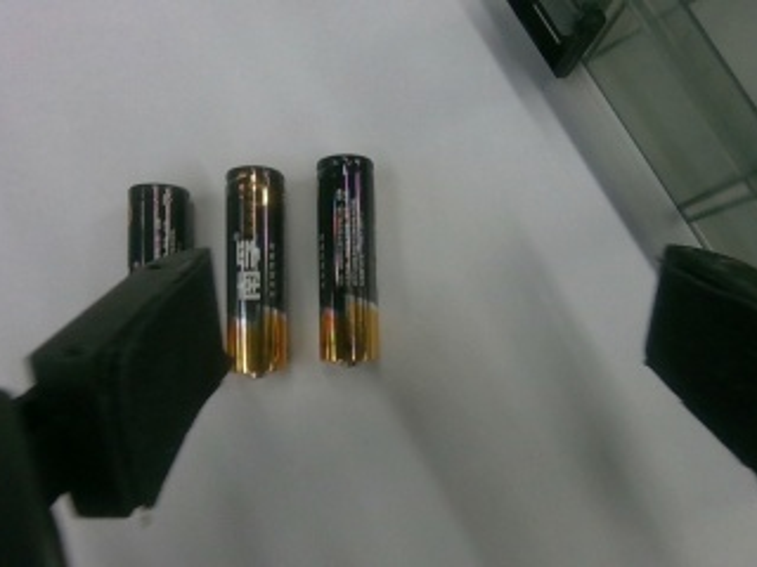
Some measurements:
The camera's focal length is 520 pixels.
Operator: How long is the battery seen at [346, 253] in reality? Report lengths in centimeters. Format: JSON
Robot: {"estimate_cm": 4.9}
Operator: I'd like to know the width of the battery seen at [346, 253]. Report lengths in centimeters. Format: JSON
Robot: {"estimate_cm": 1.3}
